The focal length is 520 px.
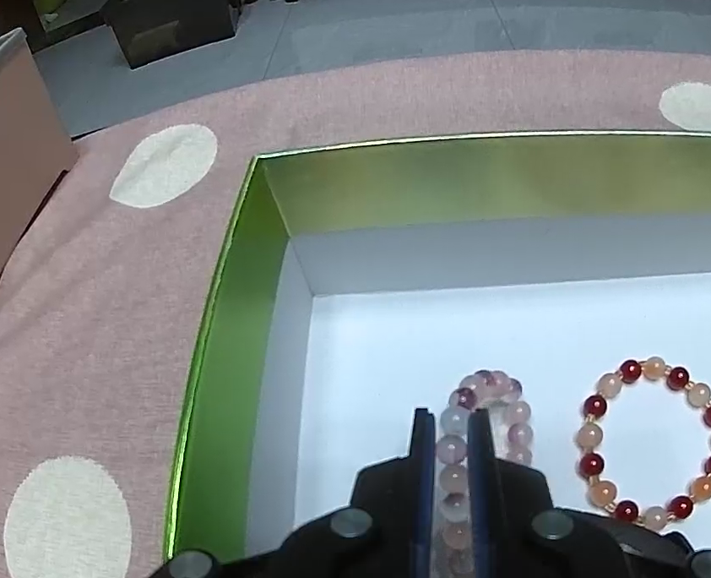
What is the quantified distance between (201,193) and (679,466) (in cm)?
24.9

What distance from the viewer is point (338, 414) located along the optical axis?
0.175m

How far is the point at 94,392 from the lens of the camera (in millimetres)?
202

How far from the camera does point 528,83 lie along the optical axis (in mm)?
272

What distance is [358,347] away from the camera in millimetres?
189

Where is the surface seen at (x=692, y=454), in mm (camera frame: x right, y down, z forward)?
(109, 56, 139)

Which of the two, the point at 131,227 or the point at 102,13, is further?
the point at 102,13

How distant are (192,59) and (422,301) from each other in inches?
57.01

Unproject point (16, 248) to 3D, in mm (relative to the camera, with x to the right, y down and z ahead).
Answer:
(-215, -25, 274)

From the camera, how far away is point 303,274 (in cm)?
19.2

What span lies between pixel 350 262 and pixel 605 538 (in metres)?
0.133

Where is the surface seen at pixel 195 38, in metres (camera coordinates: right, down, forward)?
(-0.508, -0.740, 1.386)

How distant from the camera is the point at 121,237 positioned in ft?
0.838

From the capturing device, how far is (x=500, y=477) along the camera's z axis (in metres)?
0.088

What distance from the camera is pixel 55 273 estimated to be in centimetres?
25.1

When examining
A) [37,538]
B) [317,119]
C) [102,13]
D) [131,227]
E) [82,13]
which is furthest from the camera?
[82,13]

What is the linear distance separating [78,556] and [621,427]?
20.5 centimetres

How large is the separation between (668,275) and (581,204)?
61mm

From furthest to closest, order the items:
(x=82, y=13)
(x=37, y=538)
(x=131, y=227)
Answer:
(x=82, y=13), (x=131, y=227), (x=37, y=538)

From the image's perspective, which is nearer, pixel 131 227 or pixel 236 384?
pixel 236 384

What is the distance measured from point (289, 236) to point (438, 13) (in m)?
1.357

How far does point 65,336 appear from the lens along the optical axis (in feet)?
0.733

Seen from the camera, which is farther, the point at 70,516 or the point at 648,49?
the point at 648,49
